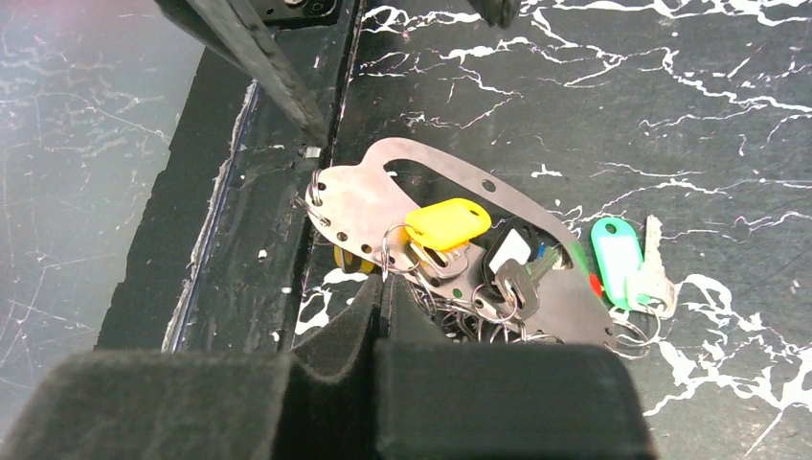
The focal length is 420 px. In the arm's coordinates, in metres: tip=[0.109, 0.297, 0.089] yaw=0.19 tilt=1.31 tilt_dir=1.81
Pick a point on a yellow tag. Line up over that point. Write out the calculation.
Yellow tag: at (452, 220)
Spot straight below the gripper: (417, 327)
Gap right in the image: about 0.024 m
Gap up in the image: about 0.030 m
Image right, in the arm's axes = (cos(yaw), sin(yaw)) = (cos(0.19), sin(0.19)) = (0.982, 0.189)
Image up, in the arm's axes = (-sin(yaw), cos(yaw)) = (-0.189, 0.982)
Move = gap right * image right + gap up * image up = 0.024 * (0.982, 0.189) + 0.030 * (-0.189, 0.982) = (0.018, 0.034) m
New position = tip + move = (0.109, 0.297) + (0.018, 0.034) = (0.127, 0.331) m
Length of the move = sqrt(0.018^2 + 0.034^2) = 0.038 m
Lined up to begin with (within 0.02 m)? 0.038 >= 0.02, so no
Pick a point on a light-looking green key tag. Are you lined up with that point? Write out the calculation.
Light-looking green key tag: at (616, 243)
Spot straight below the gripper: (417, 327)
Gap right in the image: about 0.103 m
Gap up in the image: about 0.035 m
Image right, in the arm's axes = (cos(yaw), sin(yaw)) = (cos(0.19), sin(0.19)) = (0.982, 0.189)
Image up, in the arm's axes = (-sin(yaw), cos(yaw)) = (-0.189, 0.982)
Move = gap right * image right + gap up * image up = 0.103 * (0.982, 0.189) + 0.035 * (-0.189, 0.982) = (0.095, 0.054) m
New position = tip + move = (0.109, 0.297) + (0.095, 0.054) = (0.204, 0.351) m
Length of the move = sqrt(0.095^2 + 0.054^2) = 0.109 m
Lined up (within 0.02 m)? 0.109 >= 0.02, so no
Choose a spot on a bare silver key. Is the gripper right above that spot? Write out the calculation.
Bare silver key: at (649, 283)
Spot straight below the gripper: (417, 327)
Gap right in the image: about 0.116 m
Gap up in the image: about 0.014 m
Image right, in the arm's axes = (cos(yaw), sin(yaw)) = (cos(0.19), sin(0.19)) = (0.982, 0.189)
Image up, in the arm's axes = (-sin(yaw), cos(yaw)) = (-0.189, 0.982)
Move = gap right * image right + gap up * image up = 0.116 * (0.982, 0.189) + 0.014 * (-0.189, 0.982) = (0.111, 0.036) m
New position = tip + move = (0.109, 0.297) + (0.111, 0.036) = (0.220, 0.333) m
Length of the move = sqrt(0.111^2 + 0.036^2) = 0.117 m
Lined up (within 0.02 m)? 0.117 >= 0.02, so no
